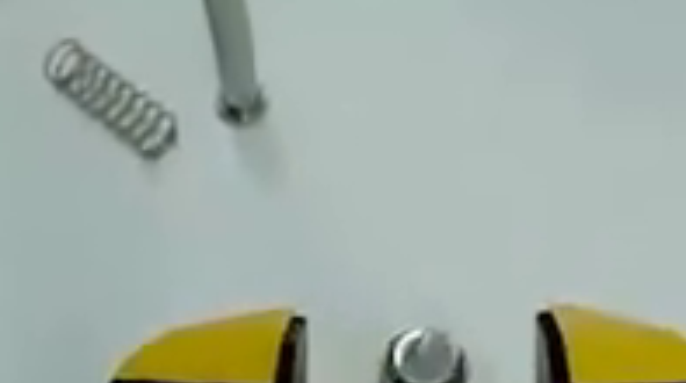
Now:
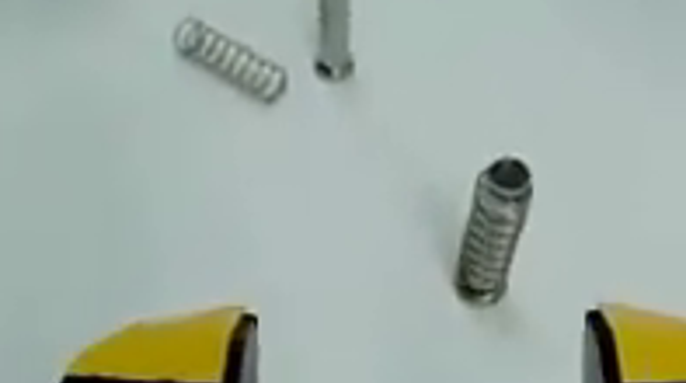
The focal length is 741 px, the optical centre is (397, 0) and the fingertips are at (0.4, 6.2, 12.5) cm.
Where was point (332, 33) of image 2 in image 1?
[233, 66]
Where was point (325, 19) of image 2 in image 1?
[221, 50]
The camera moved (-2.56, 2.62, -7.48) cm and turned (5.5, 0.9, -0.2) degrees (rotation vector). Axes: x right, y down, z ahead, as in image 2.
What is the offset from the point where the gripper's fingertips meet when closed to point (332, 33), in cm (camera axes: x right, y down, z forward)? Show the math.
Match in image 1: (233, 66)
Lens distortion: small
Without the rotation = (233, 66) rotated by (-5.5, -0.9, 0.2) degrees = (218, 138)
Disparity in x = 218 − 332 = -114 px
Pixels from centre = 218 − 397 = -179 px
Depth = (focal length × move right − pixels from centre × move ahead) / disparity = (741 × (-2.56) − (-179) × (-7.48)) / (-114) = (-1896.96 − 1338.92) / (-114) = -3235.88 / (-114) = 28.4 cm
Right of the camera = (x − centre x) × depth / focal length = (332 − 397) × 28.4 / 741 = -2.5 cm
Down from the camera = (y − centre y) × depth / focal length = (33 − 0) × 28.4 / 741 = 1.3 cm
Offset = (right, down, depth) − fingertips = (-2.5, 1.3, 28.4) − (0.4, 6.2, 12.5) = (-2.9, -4.9, 15.9) cm
Would the fingertips close on that exact spot? no
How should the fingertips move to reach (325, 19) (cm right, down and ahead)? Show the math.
Match in image 1: (221, 50)
Lens distortion: small
Without the rotation = (221, 50) rotated by (-5.5, -0.9, 0.2) degrees = (206, 122)
Disparity in x = 206 − 325 = -119 px
Pixels from centre = 206 − 397 = -191 px
Depth = (focal length × move right − pixels from centre × move ahead) / disparity = (741 × (-2.56) − (-191) × (-7.48)) / (-119) = (-1896.96 − 1428.68) / (-119) = -3325.64 / (-119) = 27.9 cm
Right of the camera = (x − centre x) × depth / focal length = (325 − 397) × 27.9 / 741 = -2.7 cm
Down from the camera = (y − centre y) × depth / focal length = (19 − 0) × 27.9 / 741 = 0.7 cm
Offset = (right, down, depth) − fingertips = (-2.7, 0.7, 27.9) − (0.4, 6.2, 12.5) = (-3.1, -5.5, 15.4) cm
Would the fingertips close on that exact spot? no
